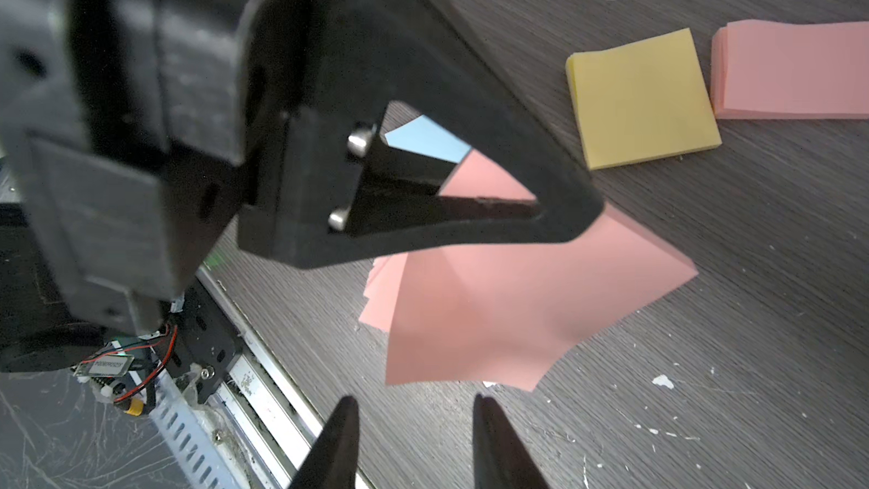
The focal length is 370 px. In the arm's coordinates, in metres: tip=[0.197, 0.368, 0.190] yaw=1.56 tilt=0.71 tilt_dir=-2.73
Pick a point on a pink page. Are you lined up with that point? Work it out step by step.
Pink page: pixel (787, 71)
Going straight down, the gripper lands at: (464, 372)
Error right in the picture: about 0.163 m
Error up in the picture: about 0.143 m
Picture right, in the arm's axes = (cos(yaw), sin(yaw)) = (cos(1.56), sin(1.56)) = (0.011, 1.000)
Picture up, in the arm's axes = (-sin(yaw), cos(yaw)) = (-1.000, 0.011)
Move = error right * picture right + error up * picture up = 0.163 * (0.011, 1.000) + 0.143 * (-1.000, 0.011) = (-0.141, 0.165) m
Target = tip + move = (0.197, 0.368) + (-0.141, 0.165) = (0.056, 0.533) m
Length of the move = sqrt((-0.141)^2 + 0.165^2) = 0.217 m
Lined up (within 0.02 m)? 0.217 >= 0.02, so no
